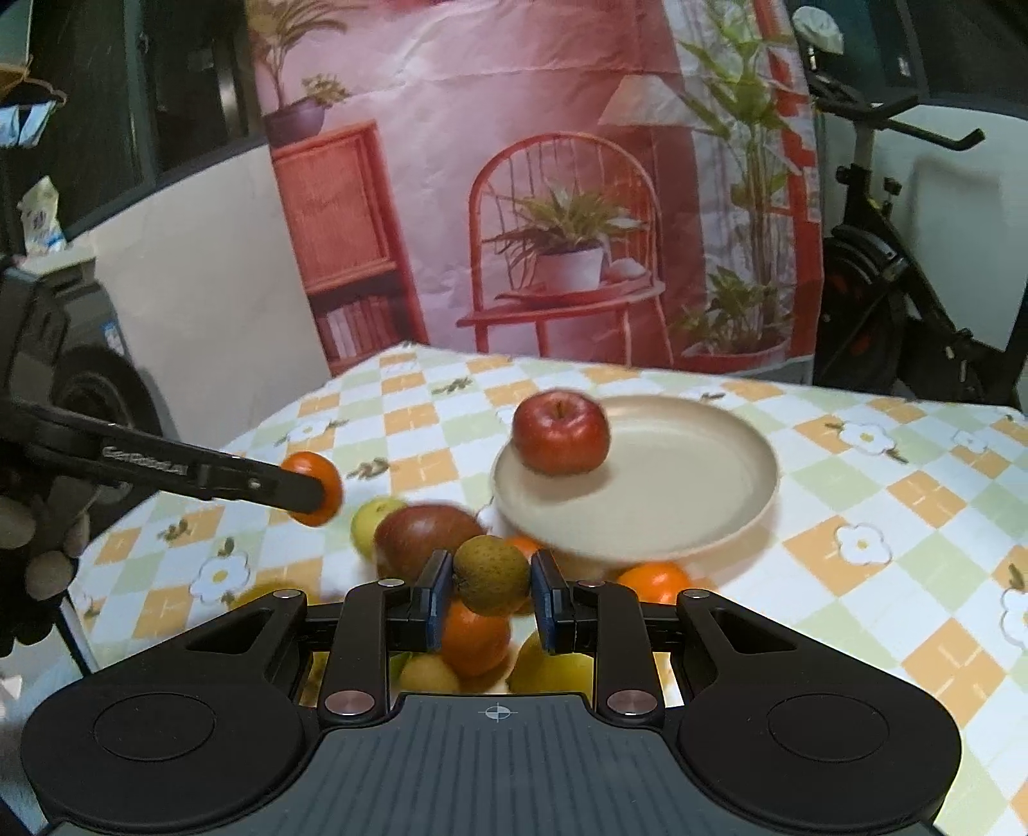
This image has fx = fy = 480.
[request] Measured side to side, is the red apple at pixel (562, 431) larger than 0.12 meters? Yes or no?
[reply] no
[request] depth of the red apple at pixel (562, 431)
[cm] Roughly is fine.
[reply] approximately 32 centimeters
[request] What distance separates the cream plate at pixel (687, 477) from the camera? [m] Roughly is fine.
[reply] approximately 0.32 meters
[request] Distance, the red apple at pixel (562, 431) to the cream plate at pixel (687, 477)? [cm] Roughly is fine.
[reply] approximately 10 centimeters
